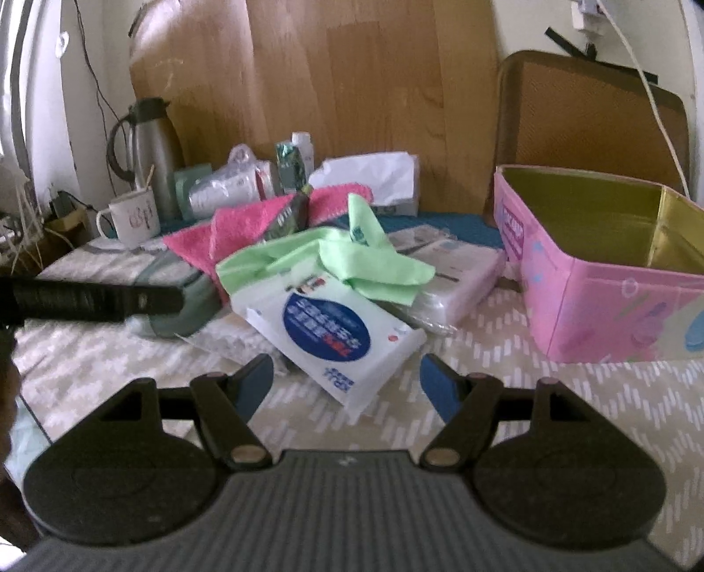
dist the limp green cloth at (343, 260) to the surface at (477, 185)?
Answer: 36.5 centimetres
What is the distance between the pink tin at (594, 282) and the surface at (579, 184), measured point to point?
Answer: 31.5 centimetres
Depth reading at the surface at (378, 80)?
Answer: 43.4 centimetres
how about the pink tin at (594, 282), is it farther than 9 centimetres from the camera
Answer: yes
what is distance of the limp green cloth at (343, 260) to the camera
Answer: 20.2 centimetres
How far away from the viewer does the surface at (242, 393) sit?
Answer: 9.4 centimetres
